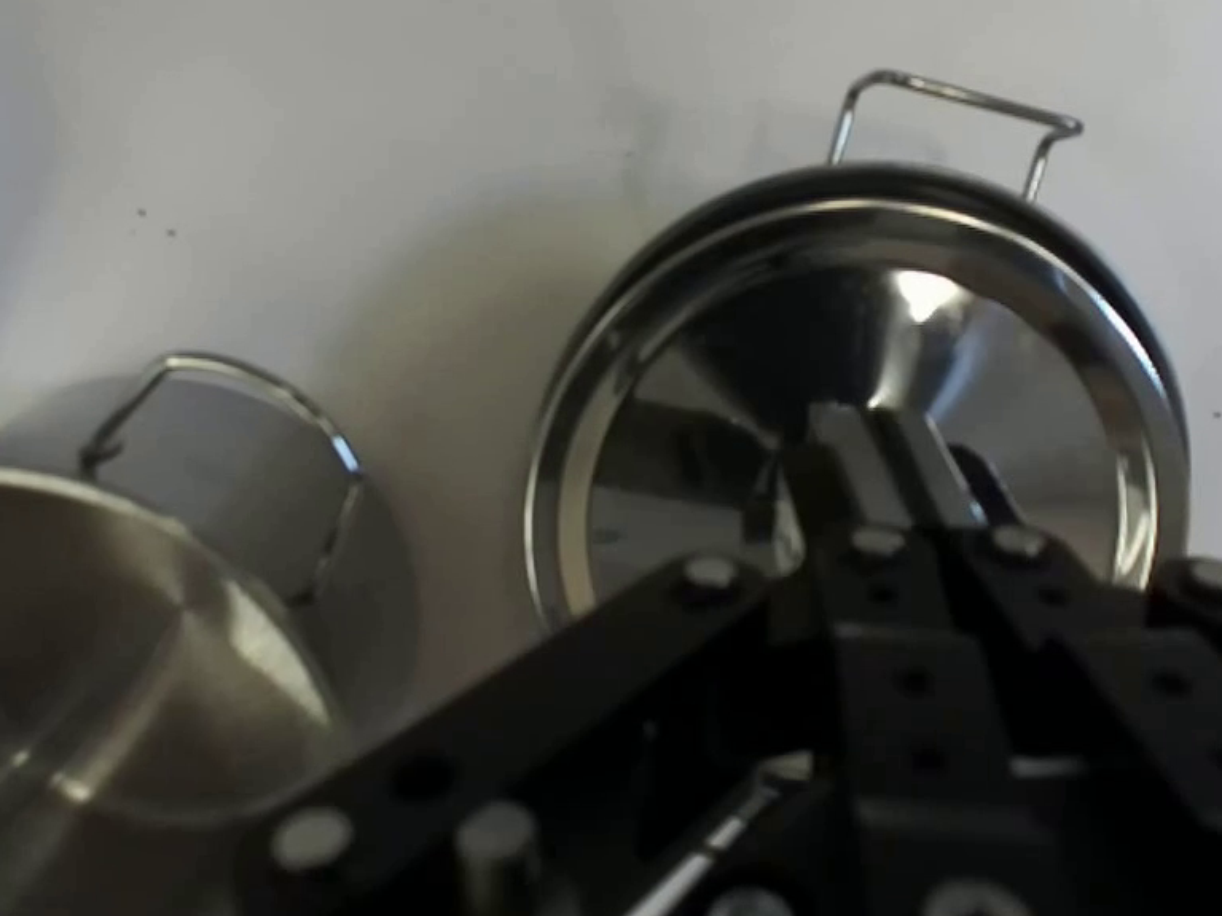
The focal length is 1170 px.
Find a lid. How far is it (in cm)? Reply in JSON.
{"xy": [872, 285], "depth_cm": 17.8}
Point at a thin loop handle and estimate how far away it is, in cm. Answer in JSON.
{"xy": [1063, 126], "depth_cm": 20.5}
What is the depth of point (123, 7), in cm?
20.0
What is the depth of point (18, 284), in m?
0.208
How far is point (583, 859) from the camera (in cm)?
9.9
